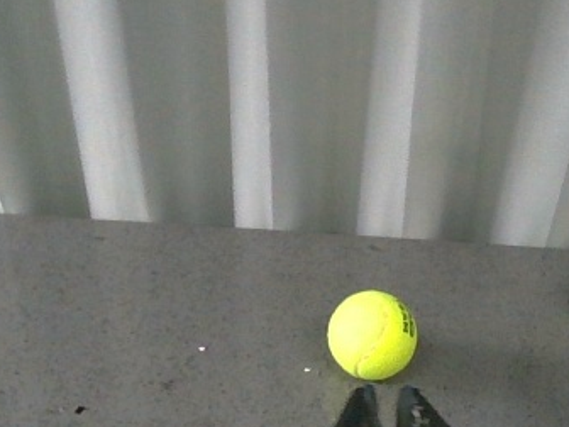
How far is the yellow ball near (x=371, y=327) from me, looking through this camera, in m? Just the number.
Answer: 0.493
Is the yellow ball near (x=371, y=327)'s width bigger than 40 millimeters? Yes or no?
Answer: Yes
